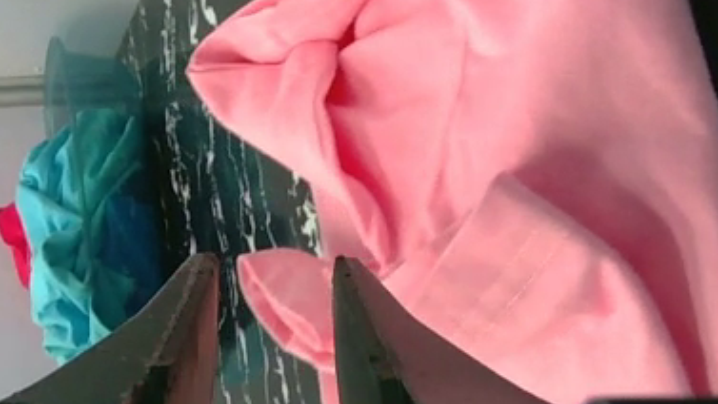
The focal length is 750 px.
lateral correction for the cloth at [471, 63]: right
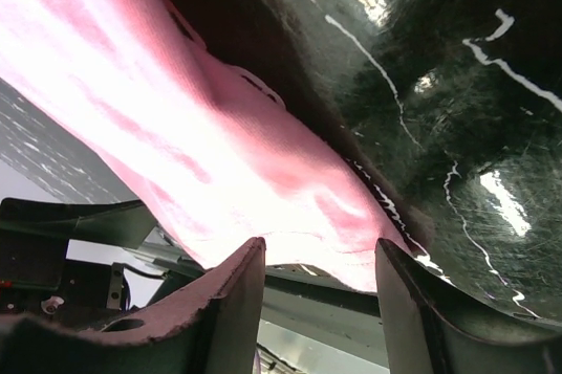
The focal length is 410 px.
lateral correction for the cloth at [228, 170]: left
